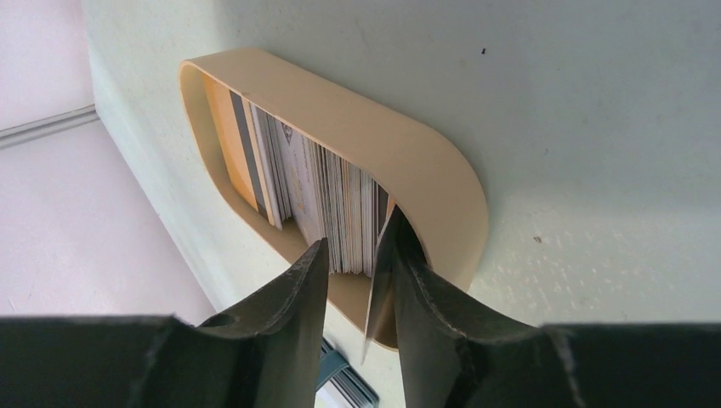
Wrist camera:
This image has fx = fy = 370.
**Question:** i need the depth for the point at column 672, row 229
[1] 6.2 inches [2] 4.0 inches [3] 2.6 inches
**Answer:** [2] 4.0 inches

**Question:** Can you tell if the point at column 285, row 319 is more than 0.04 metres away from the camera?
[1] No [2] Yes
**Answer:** [2] Yes

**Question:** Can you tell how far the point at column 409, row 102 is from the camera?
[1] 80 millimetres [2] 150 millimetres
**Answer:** [2] 150 millimetres

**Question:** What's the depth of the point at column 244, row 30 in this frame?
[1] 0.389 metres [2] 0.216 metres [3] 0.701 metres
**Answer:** [2] 0.216 metres

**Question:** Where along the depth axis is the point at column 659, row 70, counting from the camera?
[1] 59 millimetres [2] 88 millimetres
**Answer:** [2] 88 millimetres

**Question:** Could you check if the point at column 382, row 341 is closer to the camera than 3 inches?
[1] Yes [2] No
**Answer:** [2] No

